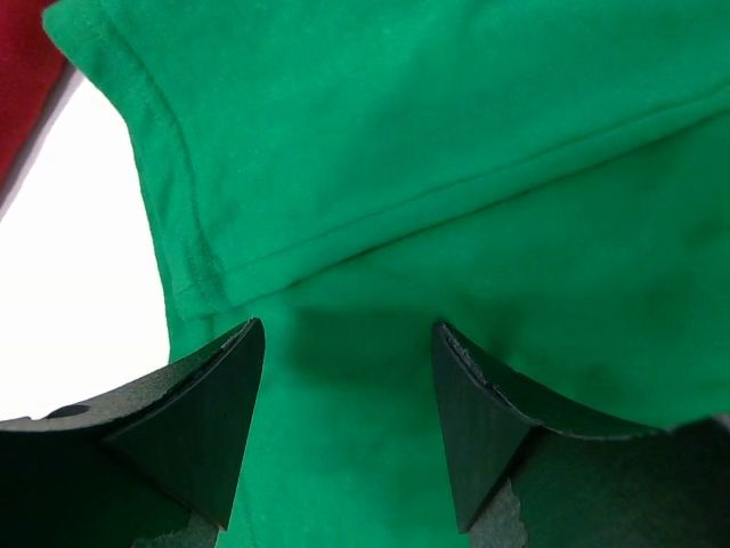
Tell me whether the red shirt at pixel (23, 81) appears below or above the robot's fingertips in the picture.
The red shirt at pixel (23, 81) appears above the robot's fingertips in the picture.
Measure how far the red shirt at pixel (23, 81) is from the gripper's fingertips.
Right now, the red shirt at pixel (23, 81) is 6.3 inches from the gripper tips.
